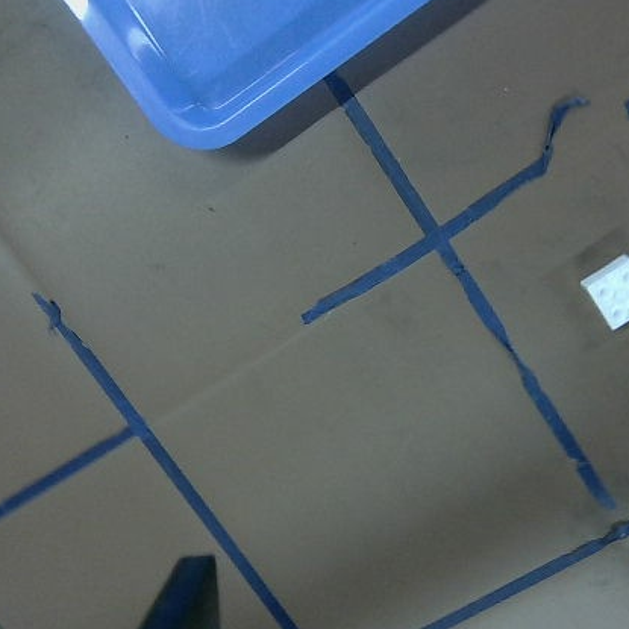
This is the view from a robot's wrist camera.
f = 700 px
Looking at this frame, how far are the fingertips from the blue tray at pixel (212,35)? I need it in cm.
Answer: 36.6 cm
